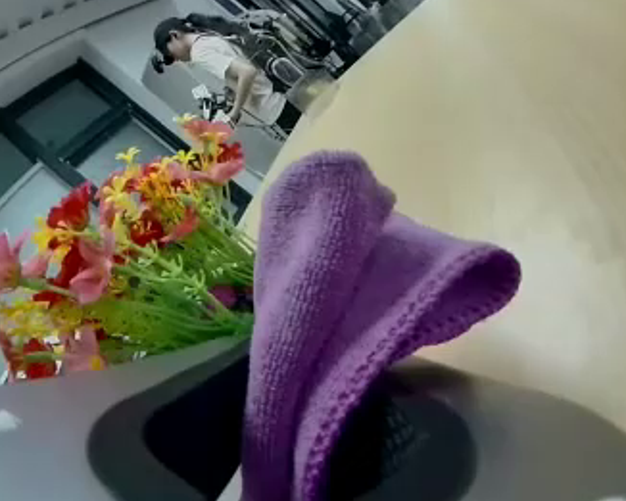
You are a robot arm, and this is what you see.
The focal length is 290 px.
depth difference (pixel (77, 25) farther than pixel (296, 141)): 0.8 metres
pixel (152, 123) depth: 2.3 metres
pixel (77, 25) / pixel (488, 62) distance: 3.1 metres
